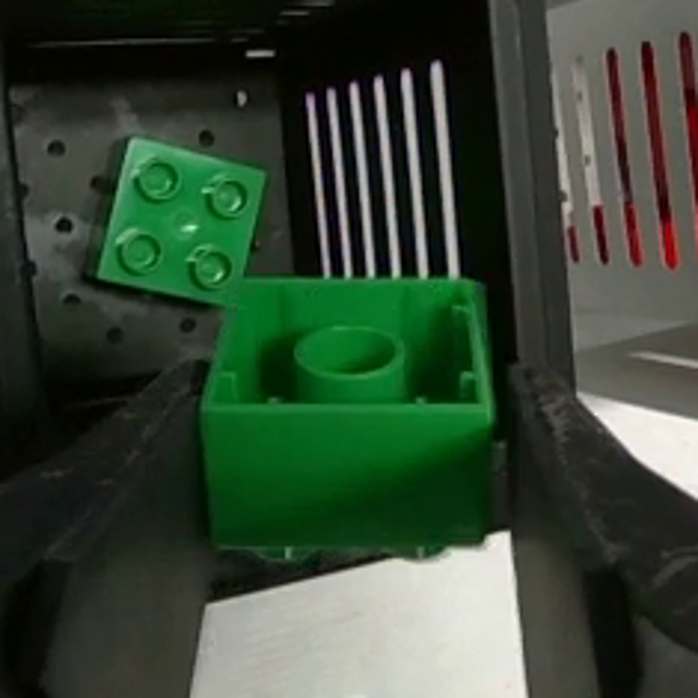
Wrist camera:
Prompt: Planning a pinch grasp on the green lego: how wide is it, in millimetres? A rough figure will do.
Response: 35 mm

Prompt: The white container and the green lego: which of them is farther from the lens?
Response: the white container

